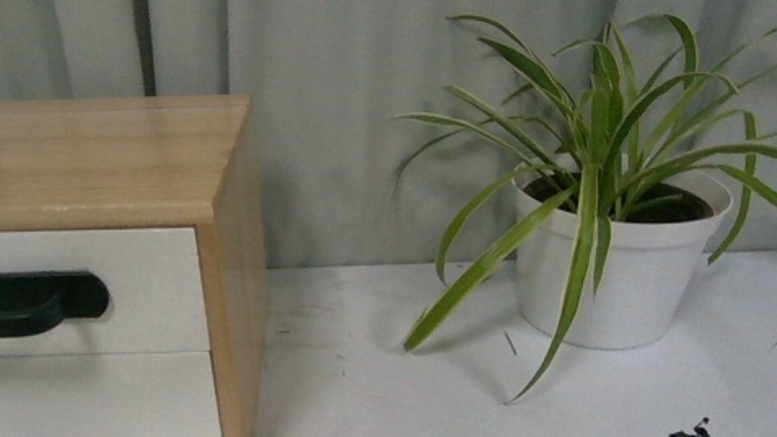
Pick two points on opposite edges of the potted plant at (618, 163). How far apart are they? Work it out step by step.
True size ≈ 27.6 cm
Opposite edges: (617, 27), (620, 346)
Apparent size = √((620 − 617)² + (346 − 27)²) = 319 px
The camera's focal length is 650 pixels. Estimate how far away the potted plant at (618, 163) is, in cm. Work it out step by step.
Distance = focal length × true size ÷ apparent size = 650 × 27.6 ÷ 319 = 56.2 cm
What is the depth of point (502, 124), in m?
0.59
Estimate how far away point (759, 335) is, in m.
0.59
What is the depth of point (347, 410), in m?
0.52
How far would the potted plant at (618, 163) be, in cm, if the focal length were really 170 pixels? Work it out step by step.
Distance = focal length × true size ÷ apparent size = 170 × 27.6 ÷ 319 = 14.7 cm
